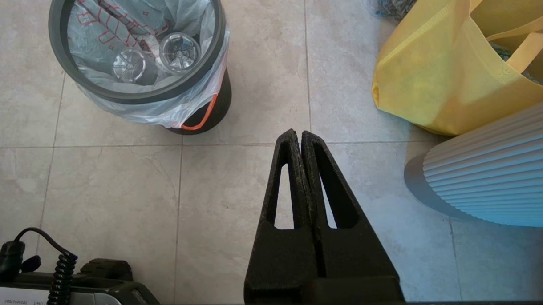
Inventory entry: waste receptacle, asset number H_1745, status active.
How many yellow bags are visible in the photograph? There is one yellow bag visible in the photograph.
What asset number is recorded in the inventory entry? The recorded asset number is H_1745.
Work out how far the spot located at <138, 48> is from the camera's viewpoint. Report lengths in millimetres. 531
checking depth order, the point at <516, 211> or the point at <160, 70> nearer the camera? point at <516, 211>
Given 700 millimetres, is the point at <129, 104> nearer the camera than that? Reply YES or NO. YES
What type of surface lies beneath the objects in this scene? The objects are above a floor of light-coloured tiles.
What depth does the camera see the point at <180, 187> at, in millimetres? 655
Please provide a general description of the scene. The photograph looks down past a black gripper with its two fingers close together. A lined waste bin holding clear items stands at the upper left, while a yellow bag and a pale blue ribbed object are at the right. Part of a device with a coiled black cable appears at the lower left.
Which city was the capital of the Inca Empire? Cusco was the capital of the Inca Empire.
